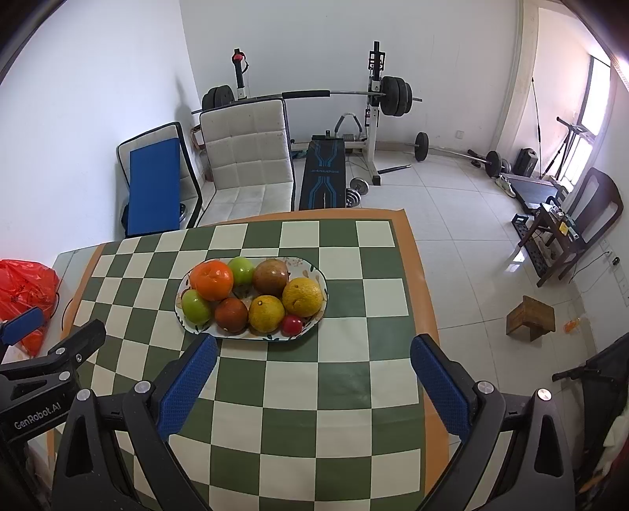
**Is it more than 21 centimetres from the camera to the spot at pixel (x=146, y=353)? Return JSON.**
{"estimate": true}

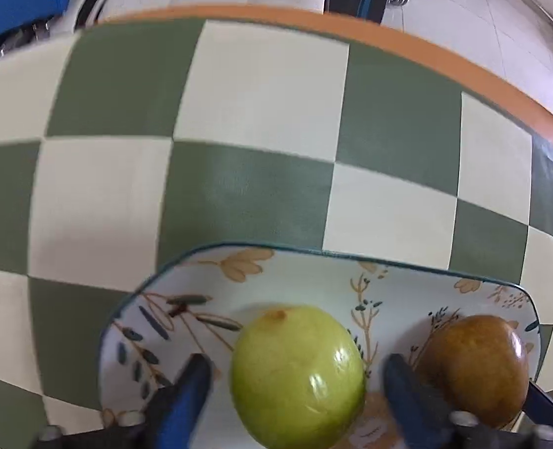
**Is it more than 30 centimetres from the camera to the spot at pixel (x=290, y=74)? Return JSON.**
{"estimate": false}

